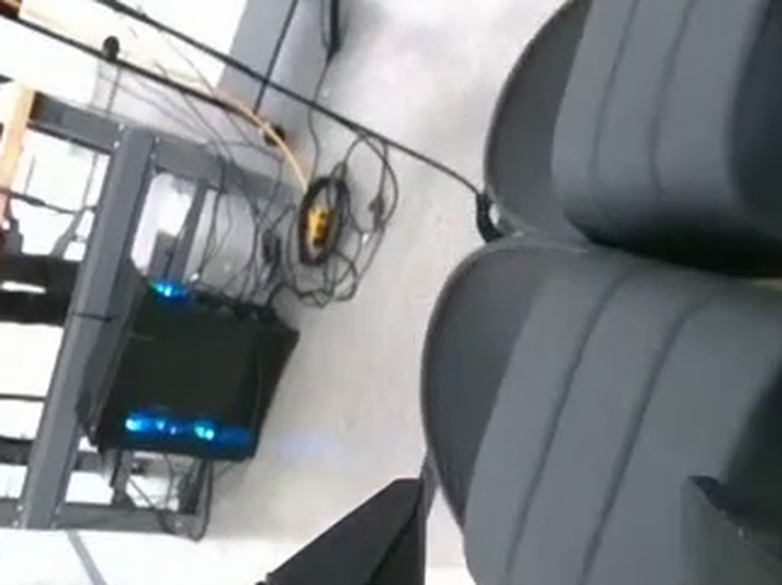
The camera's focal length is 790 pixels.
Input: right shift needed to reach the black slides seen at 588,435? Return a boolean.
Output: True
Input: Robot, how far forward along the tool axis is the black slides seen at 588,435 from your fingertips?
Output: 40 mm.
